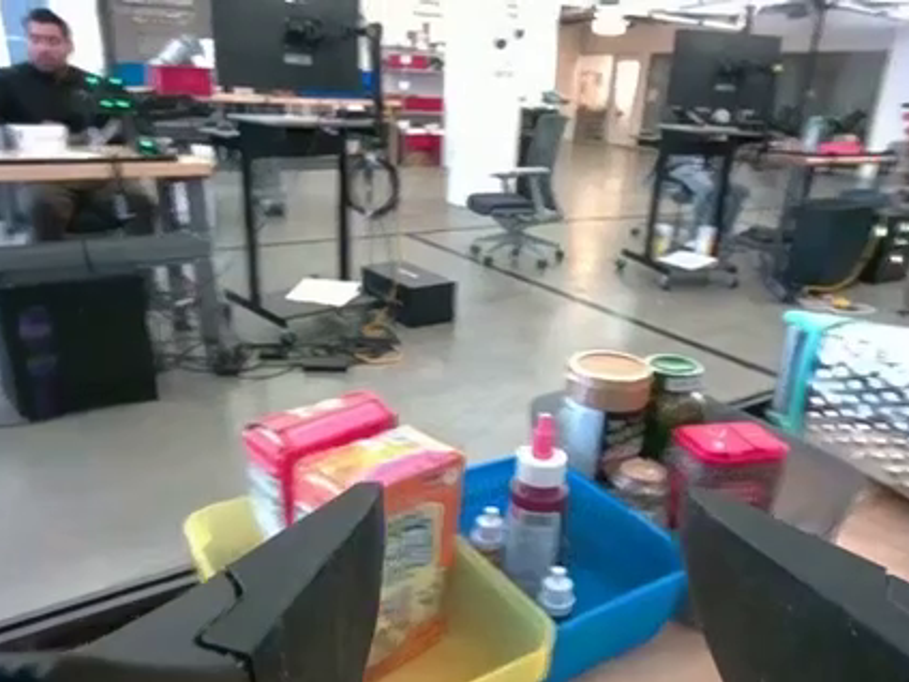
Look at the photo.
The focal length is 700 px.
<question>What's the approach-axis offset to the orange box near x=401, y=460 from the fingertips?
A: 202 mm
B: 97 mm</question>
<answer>A</answer>
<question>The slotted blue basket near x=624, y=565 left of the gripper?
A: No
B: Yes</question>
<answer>A</answer>
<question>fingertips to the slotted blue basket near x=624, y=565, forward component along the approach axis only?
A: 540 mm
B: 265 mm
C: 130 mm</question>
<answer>B</answer>
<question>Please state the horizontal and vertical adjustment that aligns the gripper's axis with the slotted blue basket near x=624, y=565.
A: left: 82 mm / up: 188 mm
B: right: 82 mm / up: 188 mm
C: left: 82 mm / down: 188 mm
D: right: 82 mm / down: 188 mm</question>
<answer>D</answer>
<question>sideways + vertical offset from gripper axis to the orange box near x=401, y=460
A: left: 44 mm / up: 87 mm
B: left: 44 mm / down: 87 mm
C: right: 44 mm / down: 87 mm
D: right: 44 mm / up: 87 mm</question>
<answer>B</answer>
